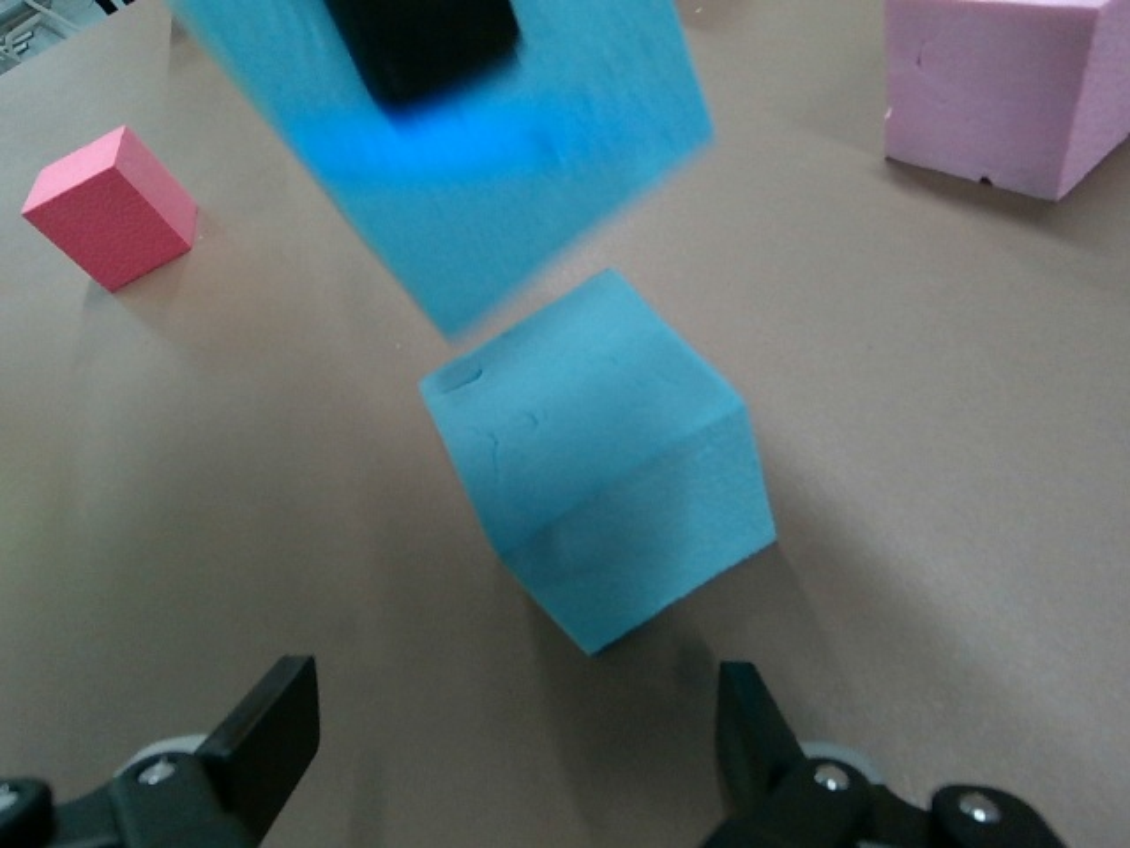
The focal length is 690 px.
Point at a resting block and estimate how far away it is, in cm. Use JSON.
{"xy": [602, 460], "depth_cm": 14.0}
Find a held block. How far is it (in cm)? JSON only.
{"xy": [444, 161], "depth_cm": 11.4}
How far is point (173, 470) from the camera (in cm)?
29.0
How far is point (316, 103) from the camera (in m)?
0.104
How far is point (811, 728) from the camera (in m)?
0.154
